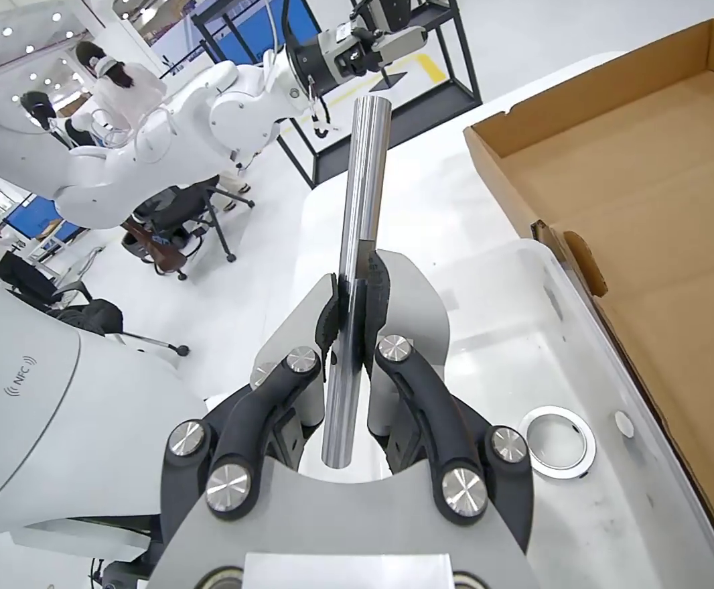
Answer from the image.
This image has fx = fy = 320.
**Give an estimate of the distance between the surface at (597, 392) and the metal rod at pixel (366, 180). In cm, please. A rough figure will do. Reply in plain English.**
Estimated: 20 cm.

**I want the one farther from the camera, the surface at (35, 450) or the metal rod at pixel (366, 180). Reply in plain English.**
That's the surface at (35, 450).

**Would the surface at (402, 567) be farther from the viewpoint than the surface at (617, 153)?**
No

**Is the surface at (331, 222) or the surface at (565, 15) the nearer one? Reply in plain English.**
The closer one is the surface at (331, 222).

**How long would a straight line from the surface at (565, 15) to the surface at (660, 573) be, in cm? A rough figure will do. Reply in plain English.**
Straight line: 297 cm.

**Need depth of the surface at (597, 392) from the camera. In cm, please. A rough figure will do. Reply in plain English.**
20 cm.

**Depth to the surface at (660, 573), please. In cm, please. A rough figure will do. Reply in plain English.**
17 cm.

